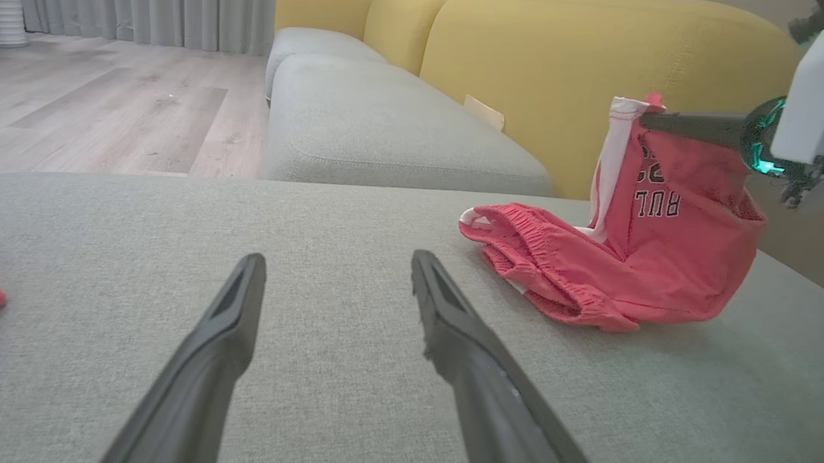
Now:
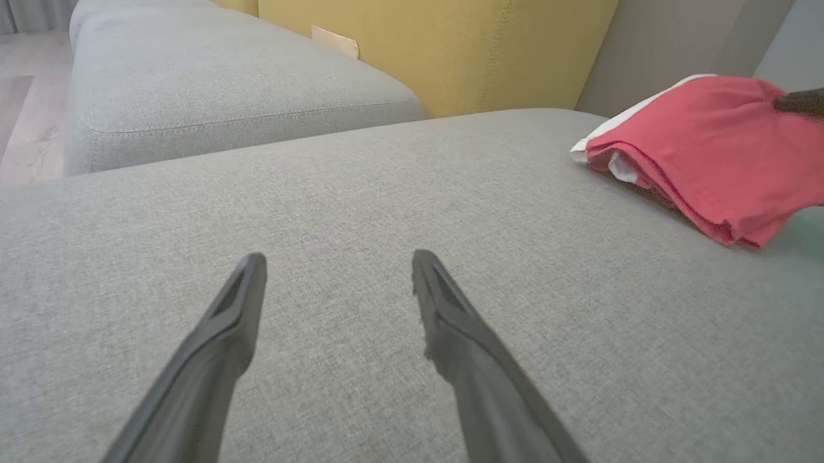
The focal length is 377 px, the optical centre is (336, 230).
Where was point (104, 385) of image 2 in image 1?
[345, 290]
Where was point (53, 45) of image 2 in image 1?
[244, 67]
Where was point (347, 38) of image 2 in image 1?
[496, 111]
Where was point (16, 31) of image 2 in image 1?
[218, 49]
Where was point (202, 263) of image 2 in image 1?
[389, 251]
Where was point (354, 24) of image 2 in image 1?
[506, 101]
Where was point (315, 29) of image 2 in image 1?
[469, 97]
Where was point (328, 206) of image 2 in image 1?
[464, 240]
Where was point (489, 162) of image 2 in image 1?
hidden
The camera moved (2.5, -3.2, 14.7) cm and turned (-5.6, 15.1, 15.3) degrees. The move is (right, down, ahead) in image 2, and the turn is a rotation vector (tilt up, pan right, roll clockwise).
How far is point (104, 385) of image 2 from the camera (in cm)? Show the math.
Same point in image 1: (345, 290)
Lens distortion: small
Without the rotation = (345, 290) rotated by (5.6, -15.1, -15.3) degrees = (256, 263)
Shift in x = 256 − 104 = 152 px
Pixels from centre = 256 − 336 = -80 px
Depth = (focal length × move right − pixels from centre × move ahead) / shift = (377 × 2.5 − (-80) × 14.7) / 152 = (942.5 − (-1176)) / 152 = 2118.5 / 152 = 13.9 cm
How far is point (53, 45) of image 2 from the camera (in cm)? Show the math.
Same point in image 1: (244, 67)
Lens distortion: too large to triangulate
Depth ≈ 233.0 cm
